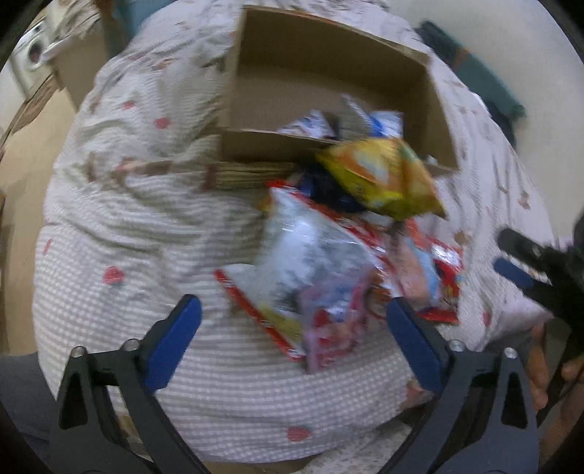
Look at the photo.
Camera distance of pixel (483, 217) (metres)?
0.300 metres.
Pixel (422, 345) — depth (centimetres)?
6.7 centimetres.
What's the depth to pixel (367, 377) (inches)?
7.1 inches.
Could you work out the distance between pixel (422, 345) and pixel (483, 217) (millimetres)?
384 millimetres.
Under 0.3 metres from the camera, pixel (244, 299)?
Yes.
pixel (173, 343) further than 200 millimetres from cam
No.
